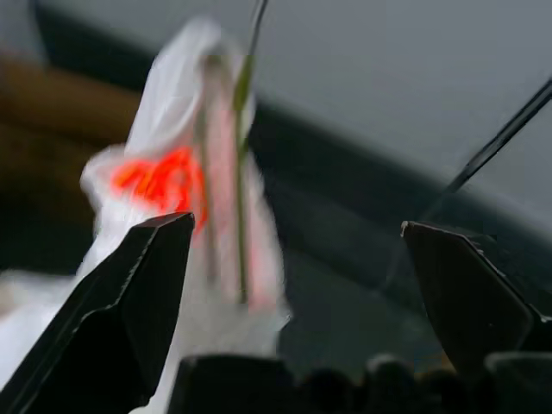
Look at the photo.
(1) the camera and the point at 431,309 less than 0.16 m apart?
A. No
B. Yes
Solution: B.
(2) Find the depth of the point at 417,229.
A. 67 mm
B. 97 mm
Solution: B.
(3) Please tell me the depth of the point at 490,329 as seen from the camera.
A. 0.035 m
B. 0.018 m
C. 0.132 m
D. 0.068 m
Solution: D.
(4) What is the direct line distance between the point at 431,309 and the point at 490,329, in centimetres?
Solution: 2.0 cm
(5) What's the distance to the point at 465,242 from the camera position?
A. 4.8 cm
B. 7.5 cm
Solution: B.
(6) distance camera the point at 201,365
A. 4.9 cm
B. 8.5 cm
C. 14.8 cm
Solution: A.
